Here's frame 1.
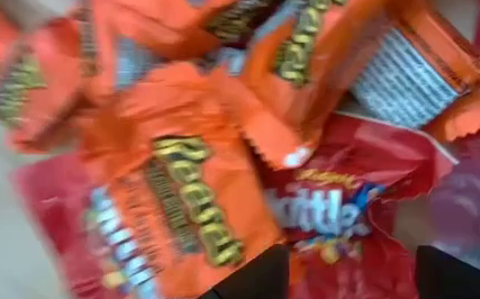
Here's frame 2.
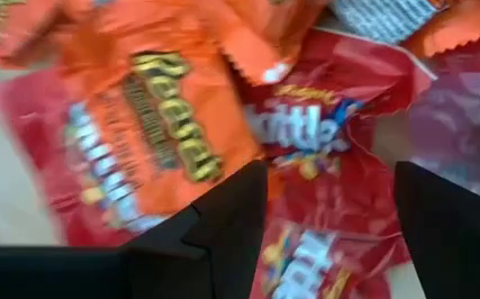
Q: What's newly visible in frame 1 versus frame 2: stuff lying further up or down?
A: up
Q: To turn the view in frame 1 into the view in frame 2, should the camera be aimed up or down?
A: down
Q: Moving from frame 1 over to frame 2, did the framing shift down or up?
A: down
